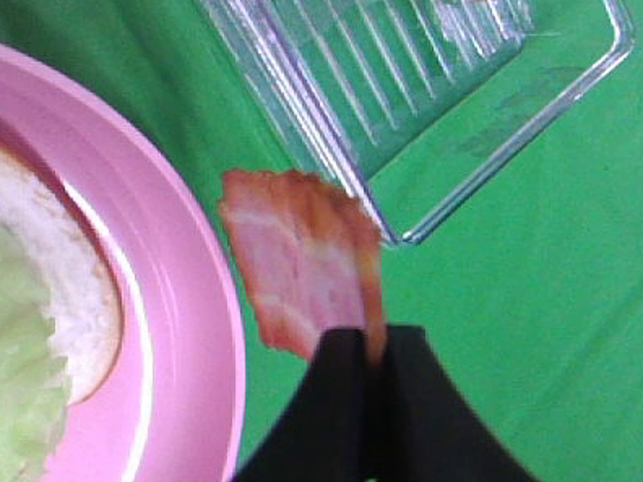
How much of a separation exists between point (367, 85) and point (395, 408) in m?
0.21

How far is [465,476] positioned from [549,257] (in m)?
0.29

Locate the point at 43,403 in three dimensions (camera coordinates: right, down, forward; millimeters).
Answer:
(-71, 41, 216)

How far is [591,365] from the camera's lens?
37.6 cm

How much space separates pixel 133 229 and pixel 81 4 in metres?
0.07

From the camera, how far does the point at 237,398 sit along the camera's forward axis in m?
0.25

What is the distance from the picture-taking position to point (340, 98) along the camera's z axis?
0.941ft

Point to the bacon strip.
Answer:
(297, 268)

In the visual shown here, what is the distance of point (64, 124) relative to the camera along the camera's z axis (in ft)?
0.72

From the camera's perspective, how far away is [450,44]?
0.31 metres

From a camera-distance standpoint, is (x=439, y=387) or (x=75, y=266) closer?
(x=439, y=387)

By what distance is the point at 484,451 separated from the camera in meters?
0.08

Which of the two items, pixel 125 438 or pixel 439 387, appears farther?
pixel 125 438

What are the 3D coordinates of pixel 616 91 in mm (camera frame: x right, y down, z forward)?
(137, -69, 361)

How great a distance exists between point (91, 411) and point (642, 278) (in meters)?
0.27

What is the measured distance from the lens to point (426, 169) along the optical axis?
283 millimetres

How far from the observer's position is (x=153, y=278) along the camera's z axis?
0.803ft

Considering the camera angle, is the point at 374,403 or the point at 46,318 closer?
the point at 374,403
